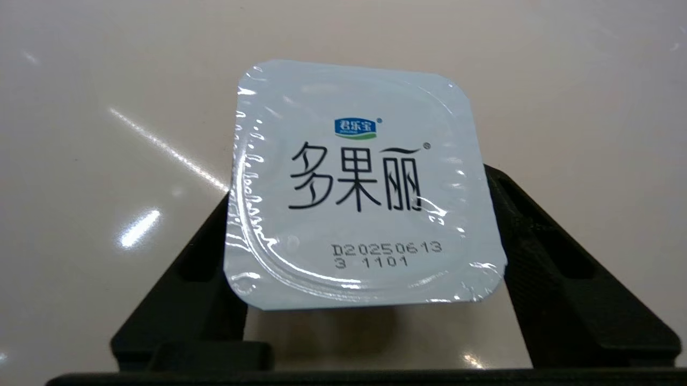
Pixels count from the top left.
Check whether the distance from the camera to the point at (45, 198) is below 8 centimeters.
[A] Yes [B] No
[B] No
